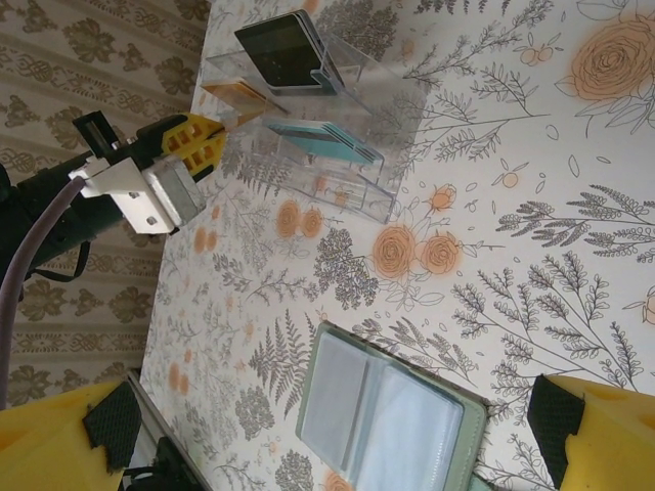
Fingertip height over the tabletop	16.6 centimetres
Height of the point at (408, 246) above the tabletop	0.0 centimetres
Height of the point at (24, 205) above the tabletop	21.7 centimetres
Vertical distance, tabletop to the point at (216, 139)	9.8 centimetres
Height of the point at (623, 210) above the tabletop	0.0 centimetres
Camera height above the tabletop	23.3 centimetres
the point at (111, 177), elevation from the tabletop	18.4 centimetres
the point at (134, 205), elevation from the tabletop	16.6 centimetres
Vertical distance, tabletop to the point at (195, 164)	11.3 centimetres
